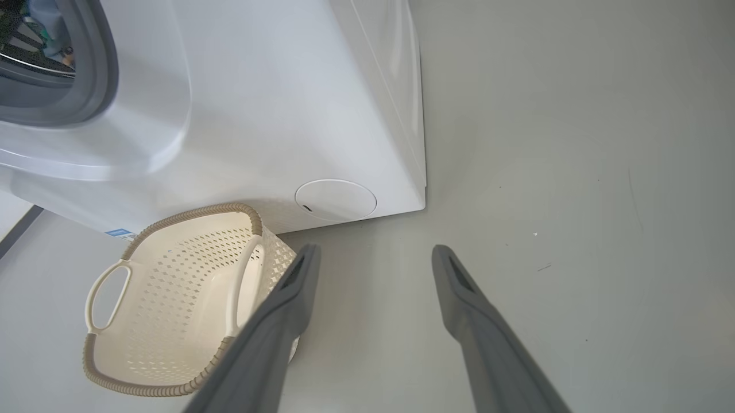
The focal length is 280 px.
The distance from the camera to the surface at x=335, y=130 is 0.25 m.
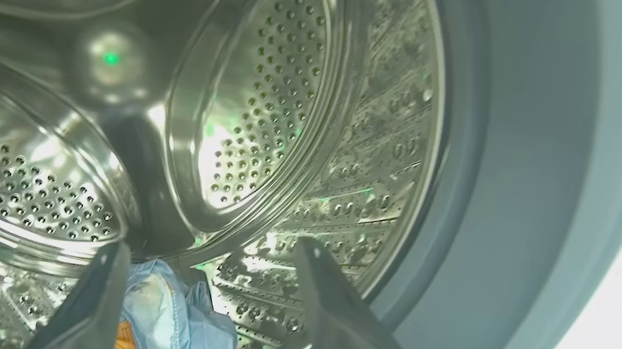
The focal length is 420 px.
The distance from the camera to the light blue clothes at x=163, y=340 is 0.29 m.
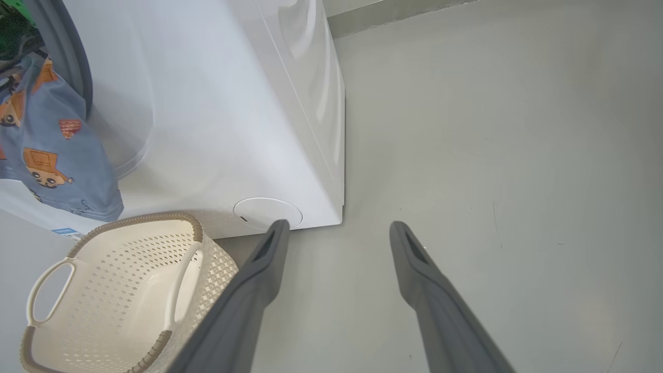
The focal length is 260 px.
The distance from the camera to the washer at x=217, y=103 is 0.23 m.
